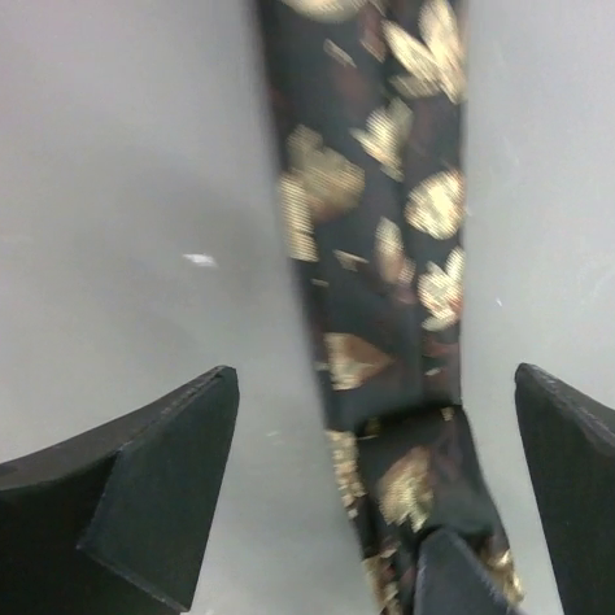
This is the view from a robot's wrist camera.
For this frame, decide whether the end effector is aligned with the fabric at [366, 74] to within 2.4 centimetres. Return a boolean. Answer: false
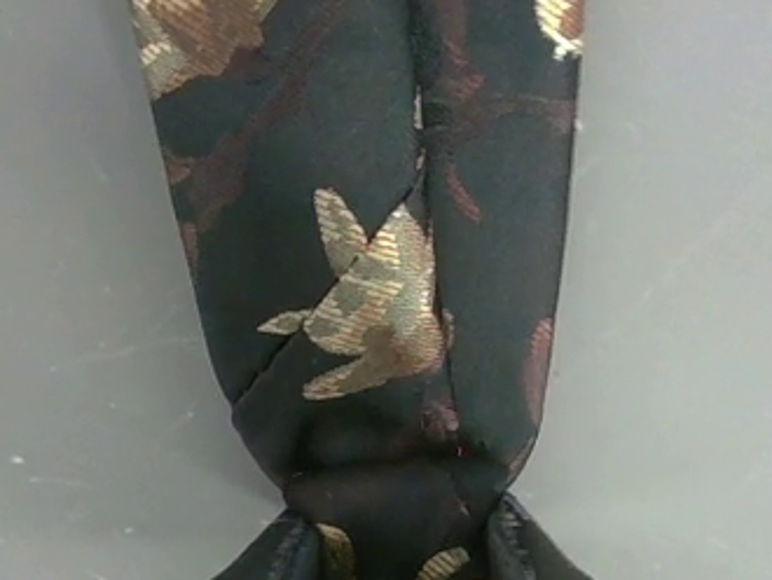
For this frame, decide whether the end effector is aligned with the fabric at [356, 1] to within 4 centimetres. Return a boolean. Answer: false
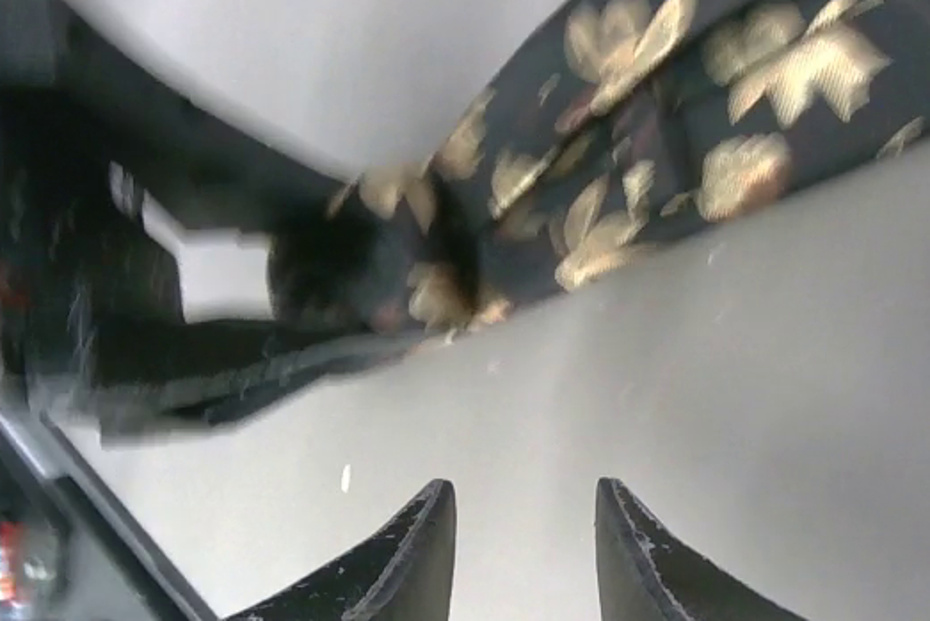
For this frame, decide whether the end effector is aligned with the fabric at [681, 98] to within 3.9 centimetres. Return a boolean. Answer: false
